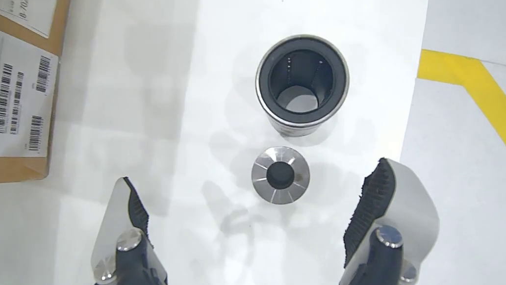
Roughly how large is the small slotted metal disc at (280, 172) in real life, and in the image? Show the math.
Real size ≈ 3.7 cm
Edges: (280, 146), (280, 204)
Size in pixels = 204 − 146 = 58 px
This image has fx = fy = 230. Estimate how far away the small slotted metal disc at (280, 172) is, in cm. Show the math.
Distance = focal length × real size ÷ size in pixels = 230 × 3.7 ÷ 58 = 14.7 cm
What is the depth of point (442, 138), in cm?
68.7
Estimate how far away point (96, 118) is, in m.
0.220
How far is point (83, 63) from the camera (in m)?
0.219
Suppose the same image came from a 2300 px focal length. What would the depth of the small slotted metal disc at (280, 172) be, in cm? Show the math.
Distance = focal length × real size ÷ size in pixels = 2300 × 3.7 ÷ 58 = 146.7 cm
